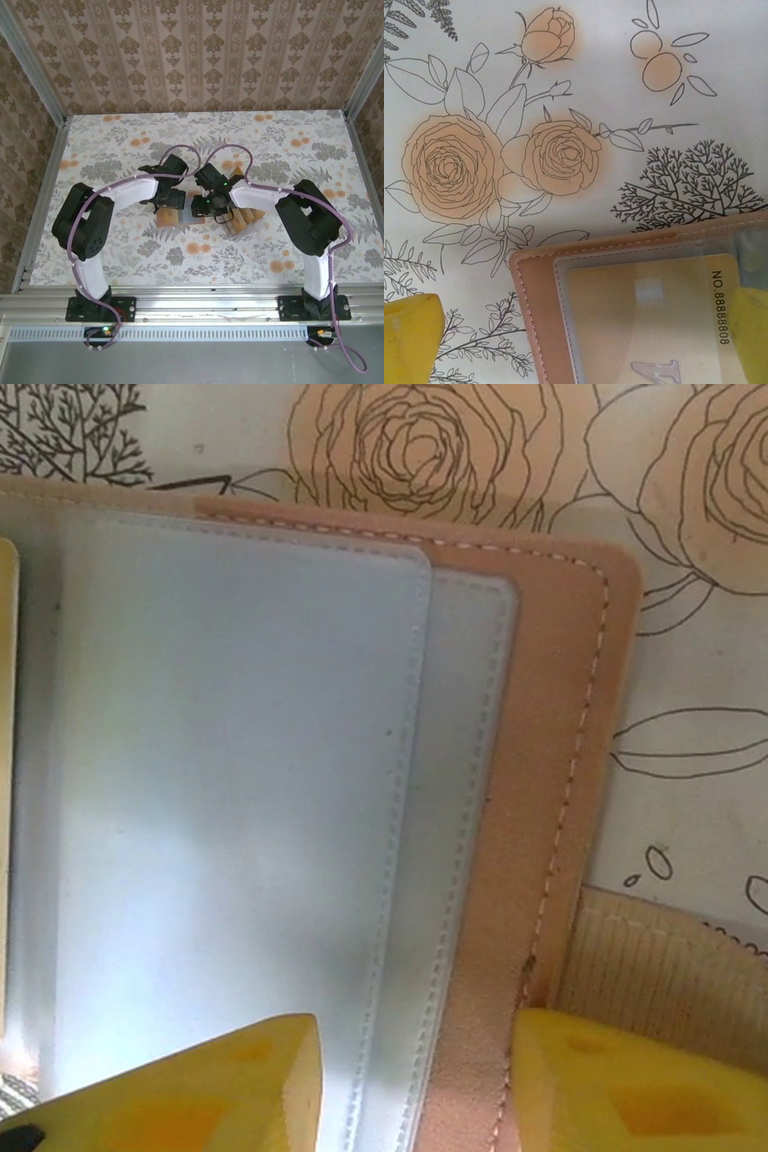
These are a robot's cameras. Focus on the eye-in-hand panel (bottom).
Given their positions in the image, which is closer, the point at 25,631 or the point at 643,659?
the point at 643,659

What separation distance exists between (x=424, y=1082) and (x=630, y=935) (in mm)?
37

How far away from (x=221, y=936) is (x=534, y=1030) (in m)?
0.05

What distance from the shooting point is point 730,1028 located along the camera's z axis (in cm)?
8.2

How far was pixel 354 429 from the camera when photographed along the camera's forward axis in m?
0.09

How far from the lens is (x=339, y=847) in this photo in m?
0.10

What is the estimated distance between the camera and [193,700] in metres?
0.10

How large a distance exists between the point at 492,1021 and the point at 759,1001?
33 mm

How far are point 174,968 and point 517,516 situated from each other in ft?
0.28

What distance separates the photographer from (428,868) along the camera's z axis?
9.4 centimetres

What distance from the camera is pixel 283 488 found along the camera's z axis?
0.318 feet

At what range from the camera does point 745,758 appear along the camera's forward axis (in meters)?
0.08

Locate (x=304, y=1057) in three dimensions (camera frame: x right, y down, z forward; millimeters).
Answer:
(-9, 33, 80)

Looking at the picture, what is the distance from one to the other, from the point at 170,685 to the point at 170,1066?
0.05 meters

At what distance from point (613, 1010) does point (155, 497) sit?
0.09m

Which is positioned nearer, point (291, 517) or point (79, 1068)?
point (291, 517)

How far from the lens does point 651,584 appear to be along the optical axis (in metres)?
0.08

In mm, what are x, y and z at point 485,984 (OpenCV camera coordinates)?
(14, 29, 94)

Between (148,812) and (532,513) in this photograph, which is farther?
(148,812)

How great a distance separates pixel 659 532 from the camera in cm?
8.0

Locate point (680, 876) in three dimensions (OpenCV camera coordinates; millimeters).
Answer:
(36, 13, 85)
